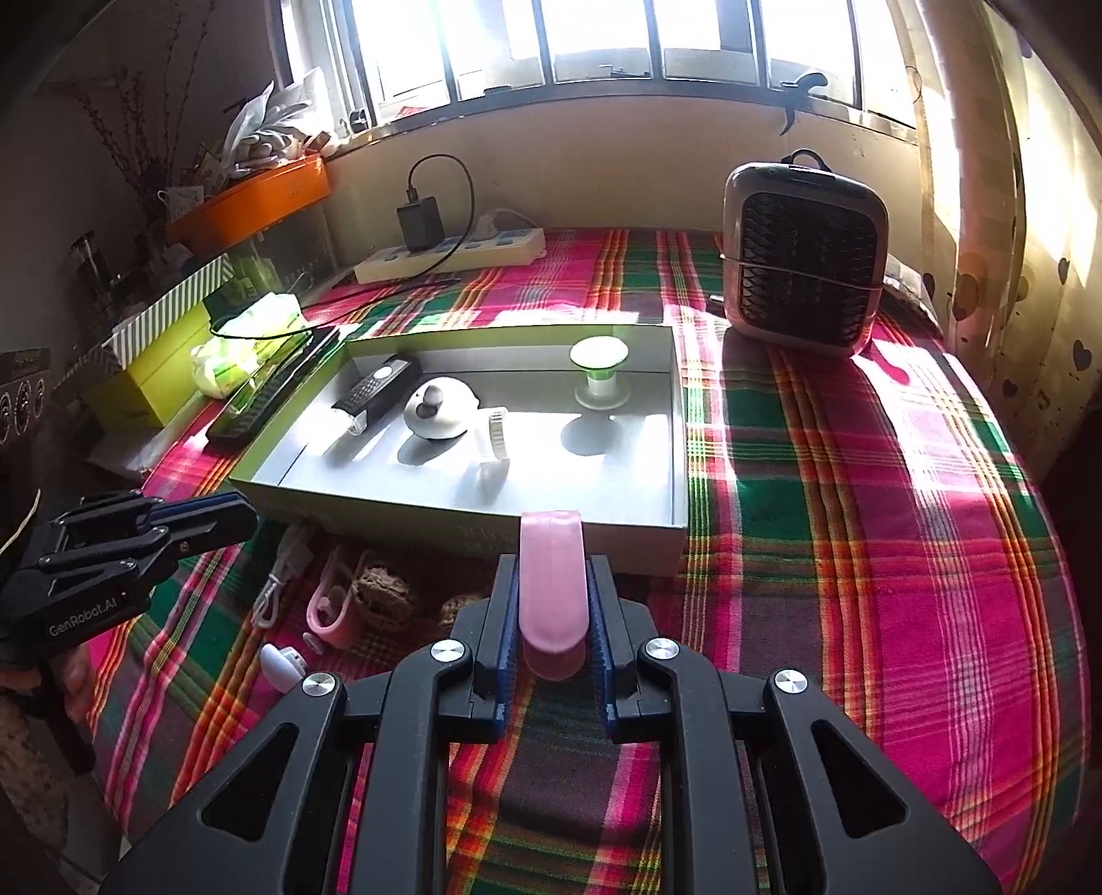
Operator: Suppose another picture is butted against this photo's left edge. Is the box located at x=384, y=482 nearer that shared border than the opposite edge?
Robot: yes
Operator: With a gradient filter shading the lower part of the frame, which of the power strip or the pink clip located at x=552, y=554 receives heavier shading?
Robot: the pink clip
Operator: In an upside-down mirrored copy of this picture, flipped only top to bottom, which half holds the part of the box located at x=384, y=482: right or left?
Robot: left
